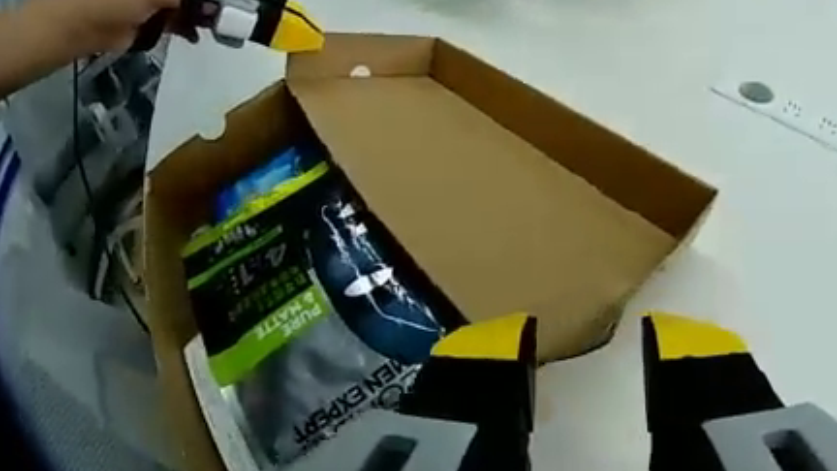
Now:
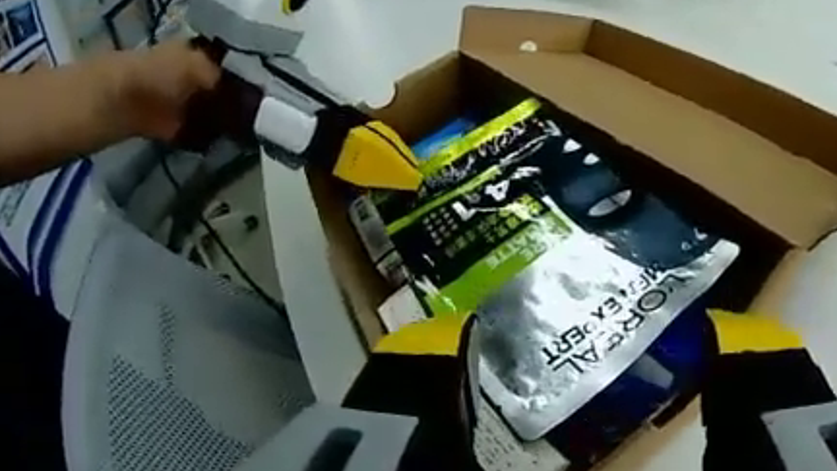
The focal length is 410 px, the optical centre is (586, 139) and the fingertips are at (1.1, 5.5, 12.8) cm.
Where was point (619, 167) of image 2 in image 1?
[379, 243]
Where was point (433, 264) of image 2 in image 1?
[214, 327]
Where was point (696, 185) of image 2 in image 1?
[430, 279]
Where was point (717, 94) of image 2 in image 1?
[553, 136]
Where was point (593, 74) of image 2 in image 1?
[419, 108]
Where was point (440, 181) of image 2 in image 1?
[234, 238]
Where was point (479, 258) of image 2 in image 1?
[250, 327]
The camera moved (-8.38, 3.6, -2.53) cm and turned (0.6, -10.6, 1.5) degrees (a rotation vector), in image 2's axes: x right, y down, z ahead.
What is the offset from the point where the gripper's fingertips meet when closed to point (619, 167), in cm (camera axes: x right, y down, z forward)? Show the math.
In image 1: (379, 243)
Lens distortion: too large to triangulate
Depth by eye: about 21.4 cm
Right of the camera = (x - centre x) * depth / focal length = (619 - 586) * 21.4 / 410 = 1.7 cm
Down from the camera = (y - centre y) * depth / focal length = (167 - 139) * 21.4 / 410 = 1.5 cm
From the fingertips = (right, down, depth) - fingertips = (1.7, 1.5, 21.4) - (1.1, 5.5, 12.8) = (0.6, -4.0, 8.6) cm
If I closed now, would that point be between the fingertips? no
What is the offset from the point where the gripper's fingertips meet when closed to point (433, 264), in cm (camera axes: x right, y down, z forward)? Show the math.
In image 1: (214, 327)
Lens distortion: too large to triangulate
Depth by eye: about 17.8 cm
Right of the camera: about -7.3 cm
Down from the camera: about 5.9 cm
From the fingertips = (right, down, depth) - fingertips = (-7.3, 5.9, 17.8) - (1.1, 5.5, 12.8) = (-8.4, 0.4, 5.0) cm
If I closed now, would that point be between the fingertips? no
